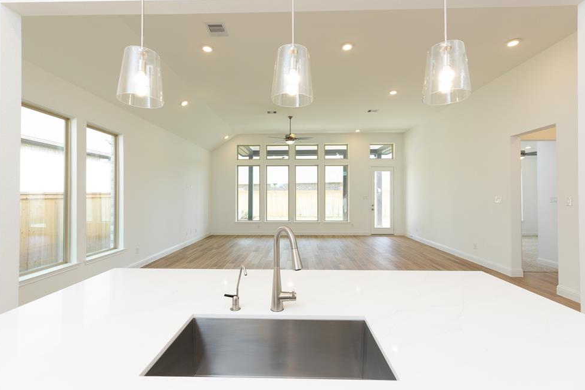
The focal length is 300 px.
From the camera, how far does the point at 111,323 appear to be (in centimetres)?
105

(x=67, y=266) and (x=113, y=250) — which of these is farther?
(x=113, y=250)

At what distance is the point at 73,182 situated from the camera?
12.2ft

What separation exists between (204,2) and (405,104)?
5347 mm

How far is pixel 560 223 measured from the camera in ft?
12.1

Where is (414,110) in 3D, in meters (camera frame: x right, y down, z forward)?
(2.71, -1.89, 6.61)

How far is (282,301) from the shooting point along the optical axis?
1203mm

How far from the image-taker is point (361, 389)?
713 millimetres

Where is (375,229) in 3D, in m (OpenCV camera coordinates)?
(2.53, 1.06, 9.13)

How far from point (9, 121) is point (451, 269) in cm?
553

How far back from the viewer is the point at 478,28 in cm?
329

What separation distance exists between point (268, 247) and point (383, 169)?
14.6ft

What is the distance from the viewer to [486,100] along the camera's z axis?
4.92 meters

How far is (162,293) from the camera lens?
1375mm

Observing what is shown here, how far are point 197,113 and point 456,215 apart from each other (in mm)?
5622

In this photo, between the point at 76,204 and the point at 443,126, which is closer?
the point at 76,204

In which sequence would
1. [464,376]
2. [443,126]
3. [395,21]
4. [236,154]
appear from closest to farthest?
[464,376], [395,21], [443,126], [236,154]

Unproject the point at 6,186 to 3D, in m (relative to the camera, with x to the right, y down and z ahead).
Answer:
(-1.67, -0.05, 1.74)

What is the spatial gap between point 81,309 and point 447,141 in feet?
22.1

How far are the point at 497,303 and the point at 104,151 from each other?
16.1 feet

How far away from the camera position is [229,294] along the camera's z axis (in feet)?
4.12

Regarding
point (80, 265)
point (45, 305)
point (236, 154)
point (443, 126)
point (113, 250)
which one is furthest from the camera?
point (236, 154)

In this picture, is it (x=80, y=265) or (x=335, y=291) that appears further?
(x=80, y=265)
